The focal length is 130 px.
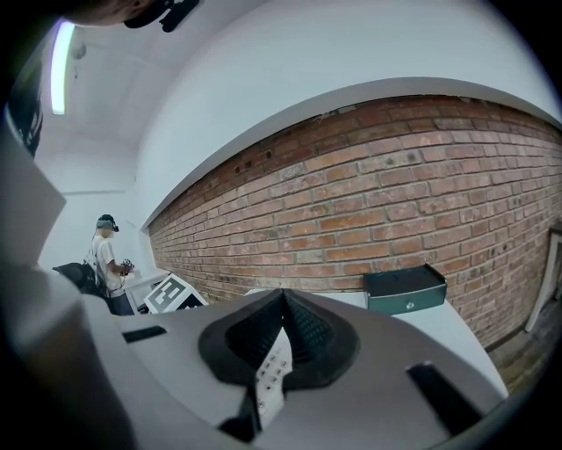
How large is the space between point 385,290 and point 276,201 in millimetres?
508

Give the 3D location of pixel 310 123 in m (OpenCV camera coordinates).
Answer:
(0.116, -0.412, 0.460)

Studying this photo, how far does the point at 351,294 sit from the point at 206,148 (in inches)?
35.44

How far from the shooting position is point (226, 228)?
2.359ft

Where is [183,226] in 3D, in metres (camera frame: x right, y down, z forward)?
(-0.827, 0.017, 0.972)

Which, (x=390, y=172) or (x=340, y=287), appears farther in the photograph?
(x=340, y=287)

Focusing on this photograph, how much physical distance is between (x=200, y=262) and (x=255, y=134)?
928mm

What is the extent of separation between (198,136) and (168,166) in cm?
46.0

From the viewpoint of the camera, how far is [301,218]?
1.712ft

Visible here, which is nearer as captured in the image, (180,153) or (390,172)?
(390,172)

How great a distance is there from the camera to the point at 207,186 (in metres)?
0.77

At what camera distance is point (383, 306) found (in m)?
0.28

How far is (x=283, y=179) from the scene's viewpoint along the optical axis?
0.54 metres

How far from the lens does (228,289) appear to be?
0.78 meters

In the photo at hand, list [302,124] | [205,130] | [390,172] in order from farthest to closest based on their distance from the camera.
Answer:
[205,130], [302,124], [390,172]

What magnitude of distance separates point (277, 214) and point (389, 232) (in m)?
0.44

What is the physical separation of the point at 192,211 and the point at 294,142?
33.36 inches

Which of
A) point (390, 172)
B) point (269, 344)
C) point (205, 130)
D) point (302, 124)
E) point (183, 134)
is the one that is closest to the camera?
point (269, 344)

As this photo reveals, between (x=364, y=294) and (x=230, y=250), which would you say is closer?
(x=364, y=294)

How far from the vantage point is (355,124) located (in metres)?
0.39

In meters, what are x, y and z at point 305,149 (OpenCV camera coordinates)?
(0.093, -0.298, 0.486)

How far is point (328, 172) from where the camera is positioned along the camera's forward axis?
45.9cm

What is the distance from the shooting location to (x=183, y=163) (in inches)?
25.64
